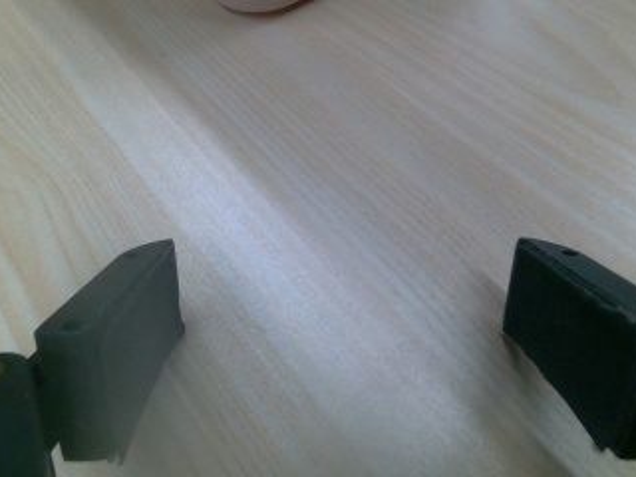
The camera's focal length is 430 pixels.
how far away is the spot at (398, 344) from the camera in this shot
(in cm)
10.2 cm
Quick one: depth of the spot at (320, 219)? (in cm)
11.8 cm
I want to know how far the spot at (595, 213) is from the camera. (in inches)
4.7 in
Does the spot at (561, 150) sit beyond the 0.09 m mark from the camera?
yes
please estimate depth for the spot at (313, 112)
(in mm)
136 mm
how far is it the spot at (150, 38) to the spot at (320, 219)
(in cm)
9.6 cm
